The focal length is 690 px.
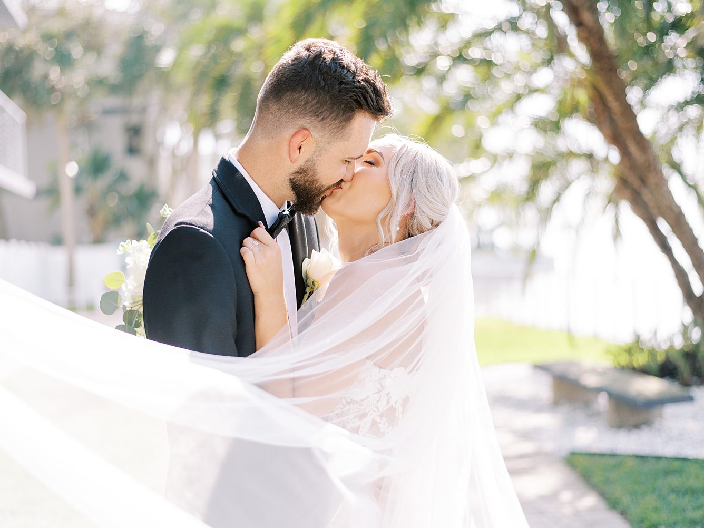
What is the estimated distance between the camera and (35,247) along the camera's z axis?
2487 cm

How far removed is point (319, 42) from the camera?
2381 mm

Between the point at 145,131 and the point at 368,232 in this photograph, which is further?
the point at 145,131

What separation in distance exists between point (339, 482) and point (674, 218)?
843 cm

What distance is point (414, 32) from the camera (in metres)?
9.65

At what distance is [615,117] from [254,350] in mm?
8014

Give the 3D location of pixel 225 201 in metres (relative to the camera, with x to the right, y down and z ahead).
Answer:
(-0.44, -0.22, 2.41)

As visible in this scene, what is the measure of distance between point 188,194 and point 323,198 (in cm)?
3291

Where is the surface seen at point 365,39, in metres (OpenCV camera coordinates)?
(0.16, -2.65, 8.12)

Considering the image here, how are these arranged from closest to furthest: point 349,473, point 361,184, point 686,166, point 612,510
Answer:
point 349,473, point 361,184, point 612,510, point 686,166

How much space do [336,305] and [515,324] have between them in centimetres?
1912

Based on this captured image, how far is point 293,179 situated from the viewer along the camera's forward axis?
2.49 meters

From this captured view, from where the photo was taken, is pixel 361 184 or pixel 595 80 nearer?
pixel 361 184

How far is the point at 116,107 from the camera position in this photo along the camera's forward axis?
117ft

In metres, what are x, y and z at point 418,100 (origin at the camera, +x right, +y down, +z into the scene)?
(1.96, -4.84, 20.49)

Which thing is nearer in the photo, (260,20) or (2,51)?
(260,20)

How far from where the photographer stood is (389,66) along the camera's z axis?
27.5ft

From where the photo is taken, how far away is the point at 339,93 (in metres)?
2.40

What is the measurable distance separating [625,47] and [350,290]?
8.10m

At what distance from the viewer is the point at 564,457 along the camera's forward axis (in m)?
7.27

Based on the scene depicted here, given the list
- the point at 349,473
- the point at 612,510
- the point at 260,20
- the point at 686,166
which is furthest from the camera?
the point at 260,20

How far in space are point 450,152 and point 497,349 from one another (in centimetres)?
2326

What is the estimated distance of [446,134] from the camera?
11.4 metres
